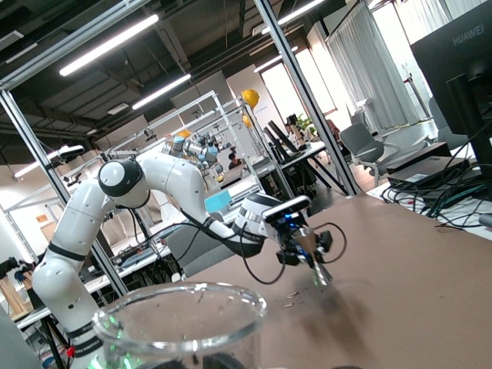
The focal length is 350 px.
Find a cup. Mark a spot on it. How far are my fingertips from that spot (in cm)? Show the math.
Where the fingertips would meet: pixel (198, 348), depth: about 16.4 cm
Cup: pixel (181, 353), depth: about 9.9 cm
Forward = object depth - fingertip depth = 9.9 - 16.4 = -6.5 cm
Right of the fingertips: about 0.0 cm
Down from the fingertips: about -2.2 cm
Total distance = sqrt(forward^2 + right^2 + down^2) = sqrt((-6.5)^2 + 0.0^2 + (-2.2)^2) = 6.9 cm
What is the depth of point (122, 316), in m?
0.125
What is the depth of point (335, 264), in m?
1.004
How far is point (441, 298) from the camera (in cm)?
64.9
